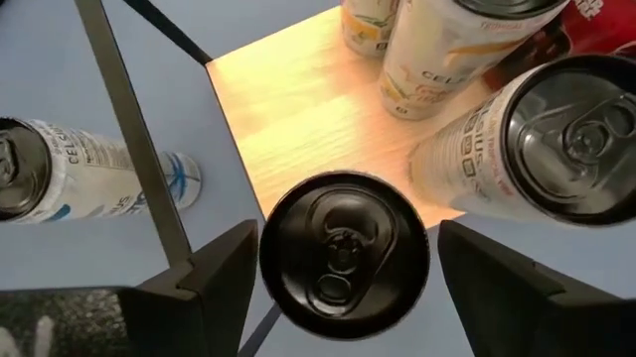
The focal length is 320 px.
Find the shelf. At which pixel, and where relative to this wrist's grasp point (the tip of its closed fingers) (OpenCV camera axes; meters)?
(297, 109), offset (-0.031, -0.076, 0.151)

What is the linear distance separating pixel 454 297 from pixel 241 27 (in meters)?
0.308

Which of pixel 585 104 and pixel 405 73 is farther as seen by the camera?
pixel 405 73

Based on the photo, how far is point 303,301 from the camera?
9.7 cm

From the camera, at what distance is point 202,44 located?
316 millimetres

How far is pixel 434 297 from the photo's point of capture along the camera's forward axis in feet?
0.907

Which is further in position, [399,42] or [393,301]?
[399,42]

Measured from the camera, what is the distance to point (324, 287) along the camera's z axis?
0.310 ft

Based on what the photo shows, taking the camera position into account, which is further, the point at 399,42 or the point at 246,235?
the point at 399,42

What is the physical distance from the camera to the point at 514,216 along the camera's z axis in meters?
0.112

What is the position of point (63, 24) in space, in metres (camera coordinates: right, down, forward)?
(-0.273, -0.165, 0.334)

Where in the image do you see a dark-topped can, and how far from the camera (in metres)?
(344, 252), 0.096 metres

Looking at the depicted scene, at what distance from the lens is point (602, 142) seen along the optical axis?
91mm

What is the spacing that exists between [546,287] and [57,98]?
16.95 inches

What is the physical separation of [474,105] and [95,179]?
0.858 ft

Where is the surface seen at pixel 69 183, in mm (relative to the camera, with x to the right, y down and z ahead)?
(-136, 2, 171)

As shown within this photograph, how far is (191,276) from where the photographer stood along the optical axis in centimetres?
6.5

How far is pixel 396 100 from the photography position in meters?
0.218

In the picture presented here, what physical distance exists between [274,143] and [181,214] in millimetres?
126
